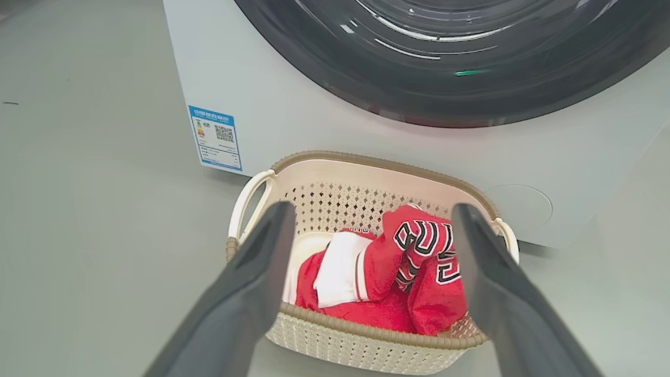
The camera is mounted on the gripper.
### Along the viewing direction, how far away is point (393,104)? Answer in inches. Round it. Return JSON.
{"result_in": 16}

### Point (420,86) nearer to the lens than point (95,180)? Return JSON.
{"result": true}

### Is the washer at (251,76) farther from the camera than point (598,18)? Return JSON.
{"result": true}

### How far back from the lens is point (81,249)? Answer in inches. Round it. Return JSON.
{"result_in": 18}

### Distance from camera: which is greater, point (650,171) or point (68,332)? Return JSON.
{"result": "point (650,171)"}

